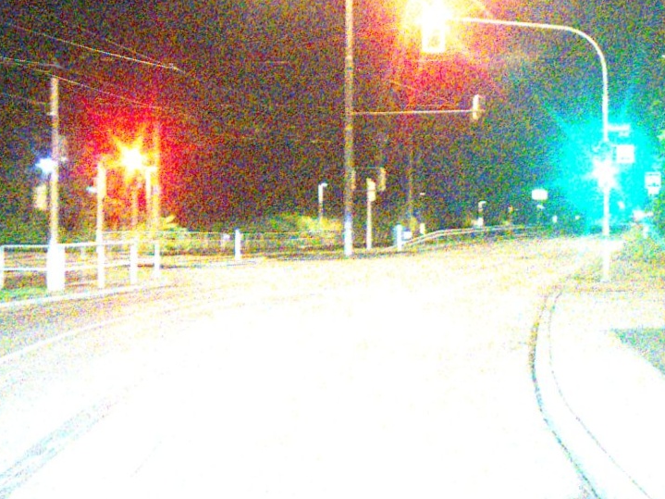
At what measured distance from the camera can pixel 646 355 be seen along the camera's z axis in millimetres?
16074

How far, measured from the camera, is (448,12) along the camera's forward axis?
35.1 meters

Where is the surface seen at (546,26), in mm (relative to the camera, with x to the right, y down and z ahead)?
(4926, -4910, 34648)

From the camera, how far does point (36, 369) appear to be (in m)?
14.8

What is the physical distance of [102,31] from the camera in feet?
241

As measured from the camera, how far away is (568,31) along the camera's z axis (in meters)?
34.5

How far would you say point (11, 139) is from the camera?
2732 inches

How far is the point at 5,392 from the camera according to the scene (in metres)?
12.9

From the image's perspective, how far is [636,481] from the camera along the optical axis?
855 centimetres

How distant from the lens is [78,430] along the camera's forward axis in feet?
34.9

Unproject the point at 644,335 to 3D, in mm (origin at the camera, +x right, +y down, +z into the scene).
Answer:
(3820, 999, 18483)
